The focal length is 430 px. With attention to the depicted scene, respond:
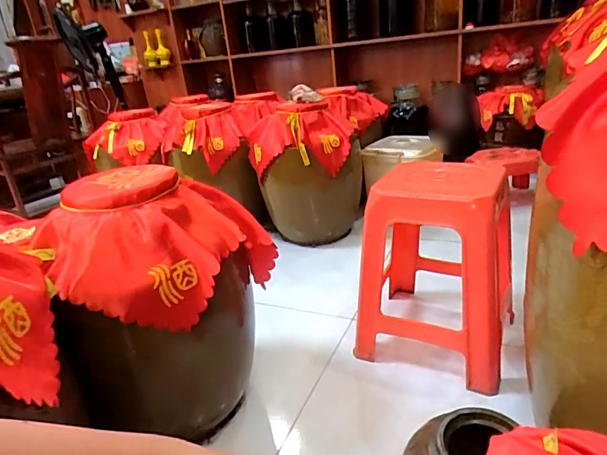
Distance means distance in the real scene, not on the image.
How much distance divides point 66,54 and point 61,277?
2.13 metres

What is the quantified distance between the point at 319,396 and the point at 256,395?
15.5 centimetres

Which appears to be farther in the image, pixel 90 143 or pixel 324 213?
pixel 90 143

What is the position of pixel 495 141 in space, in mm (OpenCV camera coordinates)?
(960, -428, 2141)

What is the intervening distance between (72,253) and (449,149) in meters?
2.38

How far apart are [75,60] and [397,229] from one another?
2109mm

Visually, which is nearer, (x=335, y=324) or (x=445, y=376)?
(x=445, y=376)

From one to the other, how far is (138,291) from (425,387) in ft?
2.28

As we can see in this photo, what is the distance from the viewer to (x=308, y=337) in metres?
1.32

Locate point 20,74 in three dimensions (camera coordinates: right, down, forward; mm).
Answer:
(-1273, -689, 1930)

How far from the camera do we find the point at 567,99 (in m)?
0.44

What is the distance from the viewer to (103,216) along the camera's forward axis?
727mm

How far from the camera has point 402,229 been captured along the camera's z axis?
123.8 centimetres

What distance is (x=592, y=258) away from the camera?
1.498ft

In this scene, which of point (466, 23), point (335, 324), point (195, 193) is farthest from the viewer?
point (466, 23)

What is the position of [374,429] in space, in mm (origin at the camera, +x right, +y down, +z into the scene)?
(163, 465, 988)

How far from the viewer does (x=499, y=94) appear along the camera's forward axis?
204.0 cm

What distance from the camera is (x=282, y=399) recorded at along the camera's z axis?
1.06 meters

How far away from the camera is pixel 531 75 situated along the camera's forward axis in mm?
2252

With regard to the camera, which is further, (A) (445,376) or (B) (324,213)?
(B) (324,213)

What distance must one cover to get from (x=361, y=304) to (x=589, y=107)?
27.26 inches

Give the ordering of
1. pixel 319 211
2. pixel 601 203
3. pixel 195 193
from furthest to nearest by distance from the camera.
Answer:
1. pixel 319 211
2. pixel 195 193
3. pixel 601 203

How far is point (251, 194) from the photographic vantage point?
1.73 metres
